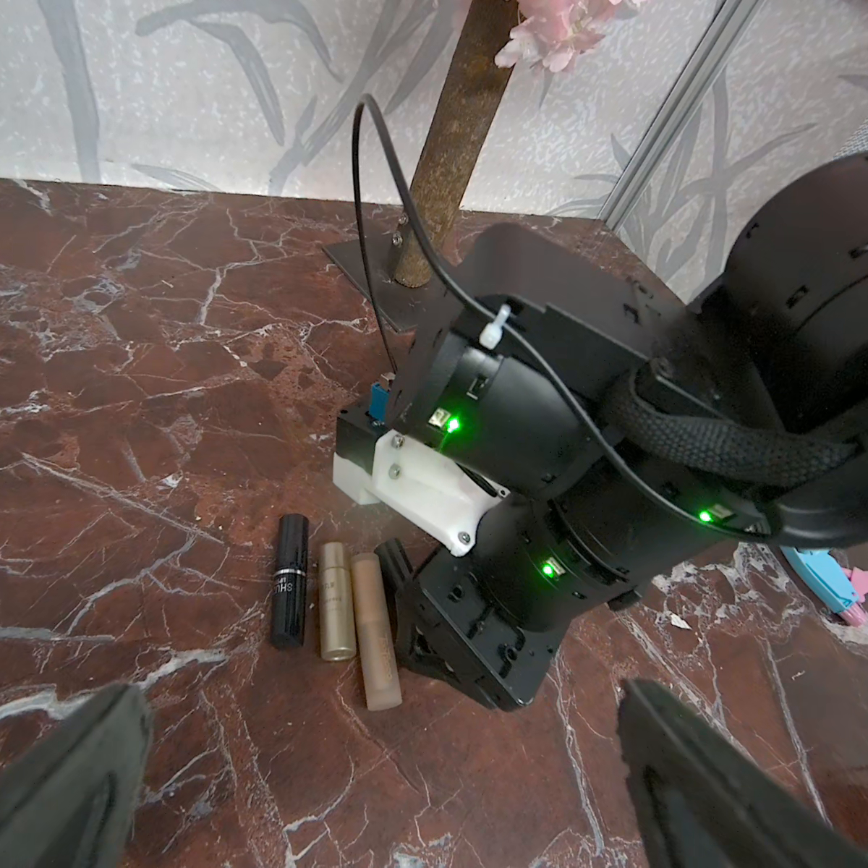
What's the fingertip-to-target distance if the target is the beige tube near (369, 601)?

8.2 inches.

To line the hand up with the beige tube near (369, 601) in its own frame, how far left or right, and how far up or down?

0.2 inches left, 5.3 inches down.

